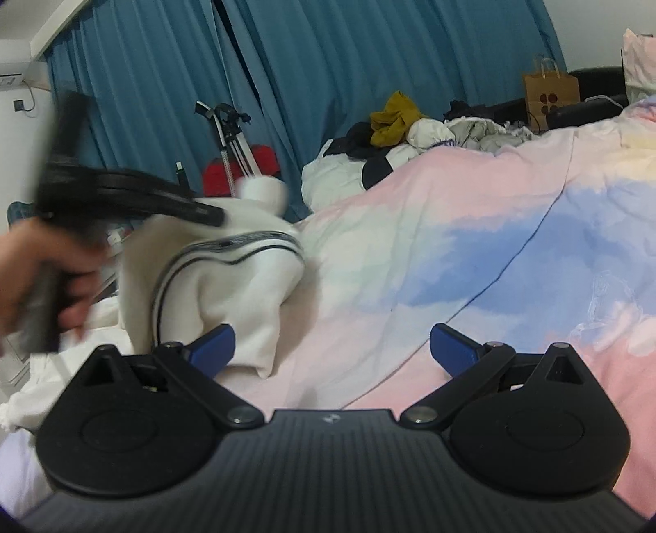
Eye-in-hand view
Question: Distance between the pastel duvet at (472, 246) and pixel (404, 182) please
Measure in meters. (Use "absent" if it's out of view.)
Answer: 0.24

Question: In this image, which is closer: pixel (395, 138) or pixel (312, 93)?
Answer: pixel (395, 138)

Question: what is distance of pixel (315, 119) to the camera
Measure in meters.
Answer: 1.50

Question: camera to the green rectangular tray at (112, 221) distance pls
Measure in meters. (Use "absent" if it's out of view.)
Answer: absent

